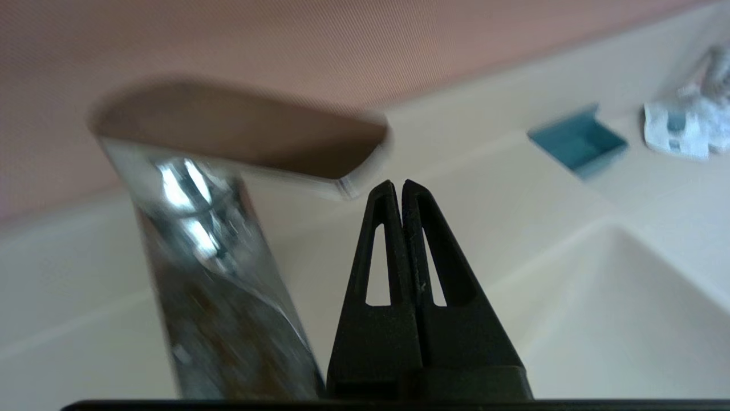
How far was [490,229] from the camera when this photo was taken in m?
0.299

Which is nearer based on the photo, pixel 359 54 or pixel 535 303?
pixel 359 54

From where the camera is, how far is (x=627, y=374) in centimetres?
30.1

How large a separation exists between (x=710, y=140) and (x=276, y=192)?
506mm

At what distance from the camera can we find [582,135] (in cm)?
41.6

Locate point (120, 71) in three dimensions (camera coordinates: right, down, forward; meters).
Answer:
(-0.129, -0.073, 0.193)

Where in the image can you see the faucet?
(217, 228)

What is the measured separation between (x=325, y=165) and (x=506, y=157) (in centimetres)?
28.8

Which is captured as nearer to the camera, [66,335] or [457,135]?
[66,335]

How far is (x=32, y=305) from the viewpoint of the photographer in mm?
234

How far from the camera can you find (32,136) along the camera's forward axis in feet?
0.628

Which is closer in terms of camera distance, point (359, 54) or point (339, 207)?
point (359, 54)

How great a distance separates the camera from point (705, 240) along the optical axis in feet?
1.170

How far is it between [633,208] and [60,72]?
479mm

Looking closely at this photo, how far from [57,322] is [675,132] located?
0.638 meters

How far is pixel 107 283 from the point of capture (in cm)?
25.3

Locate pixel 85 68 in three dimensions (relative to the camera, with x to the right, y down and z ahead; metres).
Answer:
(-0.141, -0.071, 0.185)

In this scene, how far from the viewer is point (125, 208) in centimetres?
23.4
